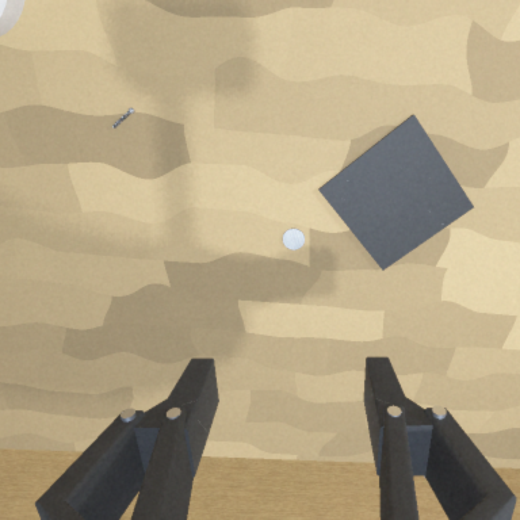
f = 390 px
Camera view: the bolt at [119, 121] left or right of the gripper? Reply in plain English.
Answer: The lateral correction needed for the bolt at [119, 121] is to the left.
Tool tip moves 10 inches along its heading. Still short of the coin at [293, 239] afterwards?
Answer: nope
Is the gap between the fingertips and the point at [229, 308] smaller than 7 inches?
Answer: nope
